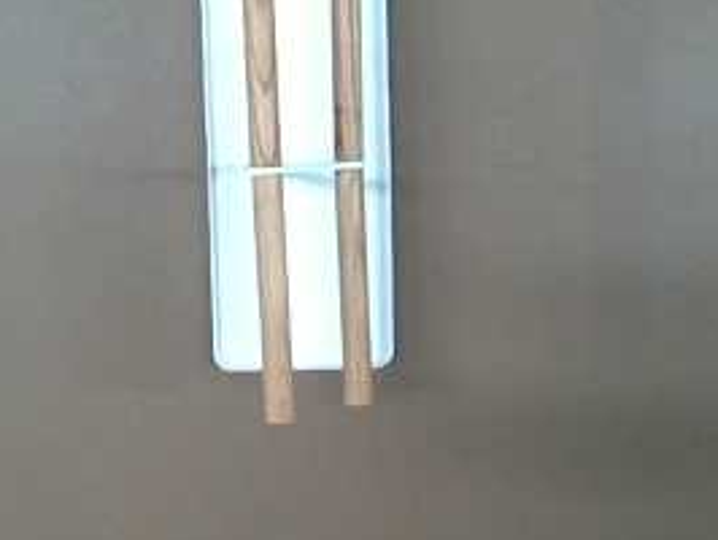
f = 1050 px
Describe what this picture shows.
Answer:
Two wooden rods lie side by side over a white, round-cornered tray-like object with a thin white bar across them, against a plain grey-brown background.
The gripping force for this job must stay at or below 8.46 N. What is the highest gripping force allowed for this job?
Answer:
8.46 N
Tell me whether the spot at [614, 306] is closer to the camera than the thicker-looking rod at [265, 155]. Yes or no?
Answer:
No.
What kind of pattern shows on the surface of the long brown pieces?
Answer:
Wood grain
Between the spot at [576, 17] and the spot at [163, 157], what's the distance? In centimetres, please. Tell me briefly.
Answer:
My estimate is 25cm.
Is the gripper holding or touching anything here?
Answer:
No gripper fingers can be seen in the photo, so nothing is visibly being held or touched.
What is the direct line distance between the slimmer rod at [349, 147] and the thicker-looking rod at [265, 155]? In centimetres, please. Tell me briefly.
Answer:
approx 5cm
